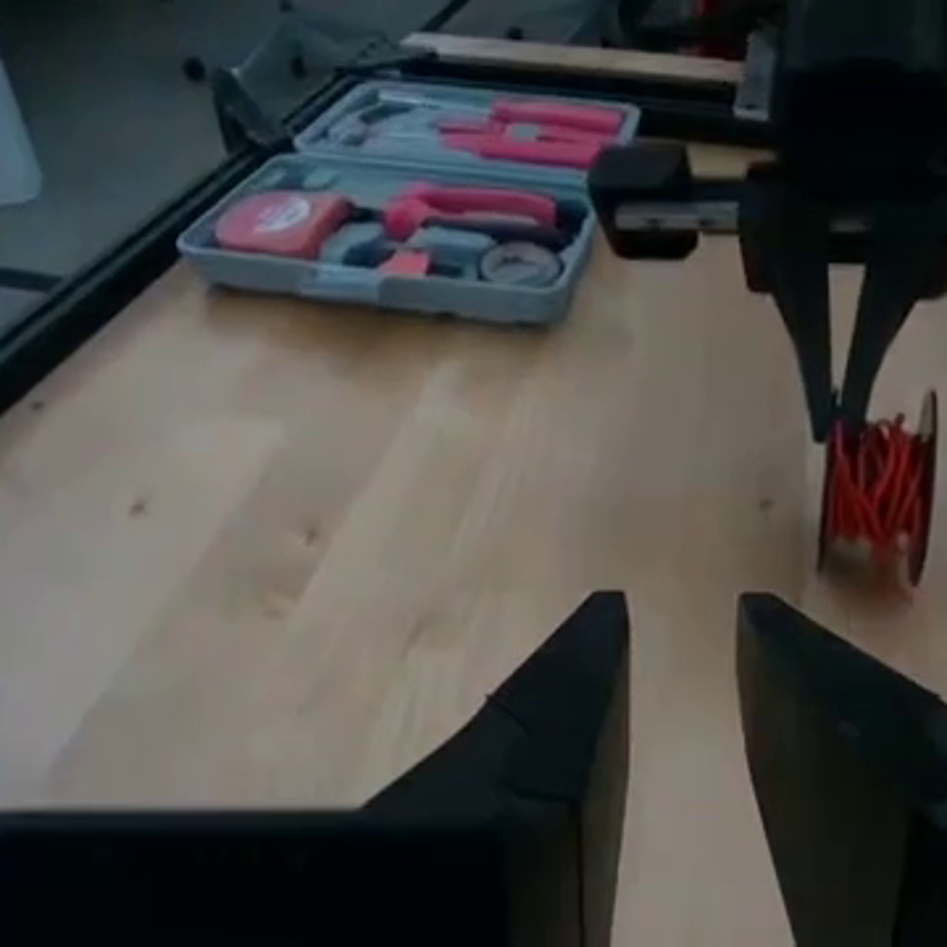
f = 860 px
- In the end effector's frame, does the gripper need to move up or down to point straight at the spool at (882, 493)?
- Down
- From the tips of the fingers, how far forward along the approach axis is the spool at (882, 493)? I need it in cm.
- Roughly 16.3 centimetres
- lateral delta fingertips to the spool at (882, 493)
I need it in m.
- Right: 0.080 metres
